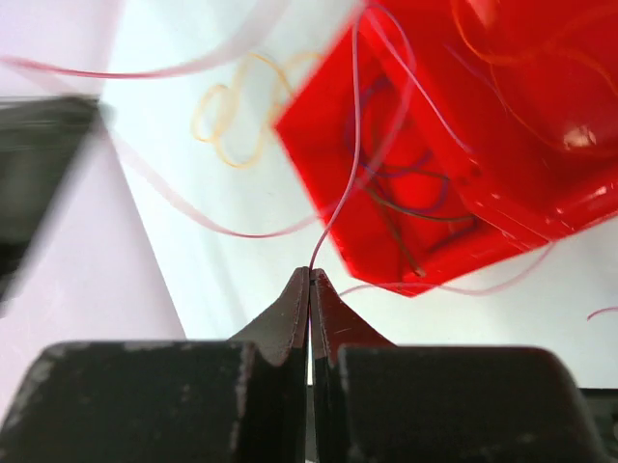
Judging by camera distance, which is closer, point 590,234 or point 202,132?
point 590,234

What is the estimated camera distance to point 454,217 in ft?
0.969

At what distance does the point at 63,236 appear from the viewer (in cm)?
81.1

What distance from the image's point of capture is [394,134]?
0.316m

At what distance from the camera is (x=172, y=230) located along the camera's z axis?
737 mm

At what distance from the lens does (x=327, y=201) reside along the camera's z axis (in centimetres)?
30.0

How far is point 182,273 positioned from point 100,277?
219mm

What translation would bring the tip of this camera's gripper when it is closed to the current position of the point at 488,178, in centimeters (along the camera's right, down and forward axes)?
(9.3, -4.6, 4.8)

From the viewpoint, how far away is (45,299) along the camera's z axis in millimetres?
760

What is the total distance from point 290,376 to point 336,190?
0.269m

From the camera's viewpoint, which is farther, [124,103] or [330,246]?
[124,103]

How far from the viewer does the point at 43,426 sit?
0.030 meters

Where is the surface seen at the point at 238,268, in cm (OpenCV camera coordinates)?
(-11.4, 5.3, 58.1)

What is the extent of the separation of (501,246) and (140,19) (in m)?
0.654

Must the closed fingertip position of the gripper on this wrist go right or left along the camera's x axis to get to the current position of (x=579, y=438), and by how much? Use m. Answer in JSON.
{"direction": "right", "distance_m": 0.022}

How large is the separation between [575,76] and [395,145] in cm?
13.2

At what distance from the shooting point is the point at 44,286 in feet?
2.510

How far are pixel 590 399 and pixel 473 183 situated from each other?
0.598ft

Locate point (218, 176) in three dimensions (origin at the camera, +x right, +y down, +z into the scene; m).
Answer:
(-0.139, -0.085, 0.554)

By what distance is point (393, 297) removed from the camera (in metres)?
0.370

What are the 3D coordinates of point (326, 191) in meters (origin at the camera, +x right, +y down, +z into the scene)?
(0.011, -0.034, 0.303)

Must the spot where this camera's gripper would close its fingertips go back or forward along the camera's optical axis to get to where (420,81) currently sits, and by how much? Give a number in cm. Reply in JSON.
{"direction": "forward", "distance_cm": 5.9}

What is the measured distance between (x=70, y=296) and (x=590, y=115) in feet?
2.957

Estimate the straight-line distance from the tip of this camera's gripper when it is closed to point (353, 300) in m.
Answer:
0.272

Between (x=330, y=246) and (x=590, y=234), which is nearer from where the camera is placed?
(x=590, y=234)

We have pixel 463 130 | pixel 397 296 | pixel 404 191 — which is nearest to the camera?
pixel 463 130

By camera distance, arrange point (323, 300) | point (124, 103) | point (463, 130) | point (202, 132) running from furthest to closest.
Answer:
point (124, 103), point (202, 132), point (463, 130), point (323, 300)
